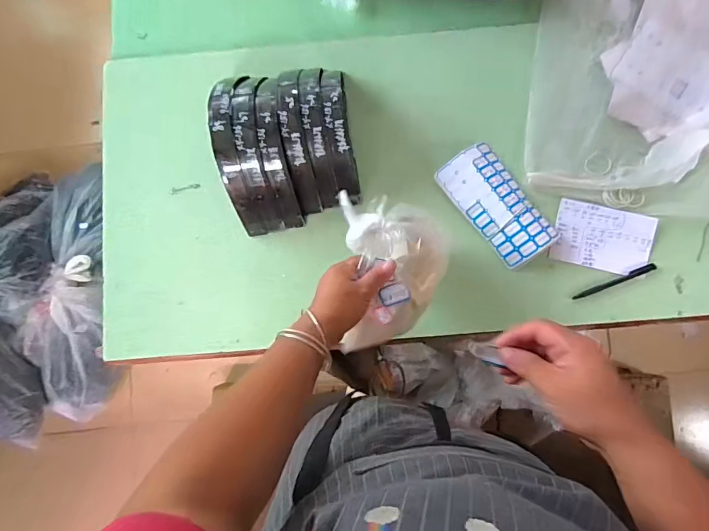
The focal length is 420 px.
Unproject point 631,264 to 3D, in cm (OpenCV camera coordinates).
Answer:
(45.0, -0.2, 65.0)

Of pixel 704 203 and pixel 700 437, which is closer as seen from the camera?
pixel 704 203

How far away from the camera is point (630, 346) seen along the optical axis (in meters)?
1.348

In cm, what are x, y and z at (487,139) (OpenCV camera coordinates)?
(22.9, -21.5, 70.4)

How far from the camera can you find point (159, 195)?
0.737 meters

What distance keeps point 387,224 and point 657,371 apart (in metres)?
1.373

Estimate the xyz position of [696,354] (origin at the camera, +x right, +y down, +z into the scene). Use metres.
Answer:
(1.150, 0.300, 1.332)

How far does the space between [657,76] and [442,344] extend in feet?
1.838

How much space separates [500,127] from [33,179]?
1539mm

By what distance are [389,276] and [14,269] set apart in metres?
1.211

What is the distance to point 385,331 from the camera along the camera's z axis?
0.560 metres

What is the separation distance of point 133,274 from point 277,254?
243 millimetres

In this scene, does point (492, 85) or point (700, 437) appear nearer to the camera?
point (492, 85)

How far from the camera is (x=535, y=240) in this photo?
2.094ft

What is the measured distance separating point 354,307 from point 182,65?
0.541 metres

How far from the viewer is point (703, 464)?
3.778ft

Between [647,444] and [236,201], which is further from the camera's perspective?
[236,201]

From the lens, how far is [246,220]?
692 mm

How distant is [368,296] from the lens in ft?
1.595

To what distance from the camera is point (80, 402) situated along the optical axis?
1373 mm

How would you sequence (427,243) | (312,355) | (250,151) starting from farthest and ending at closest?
(250,151) > (427,243) > (312,355)

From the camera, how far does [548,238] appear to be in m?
0.636

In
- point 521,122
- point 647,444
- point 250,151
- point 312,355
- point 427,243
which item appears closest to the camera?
point 647,444
